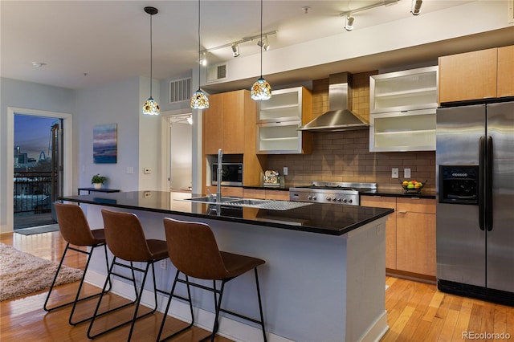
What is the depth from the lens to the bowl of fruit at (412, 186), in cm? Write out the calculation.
Opposite edges: (400, 182), (426, 183)
Physical span across the view ≈ 29.7 cm
Span in the image = sqrt((426 - 400)^2 + (183 - 182)^2) = 26 px
Focal length ≈ 330 px
Distance = focal length * physical span / span in the image = 330 * 29.7 / 26 = 377.0 cm
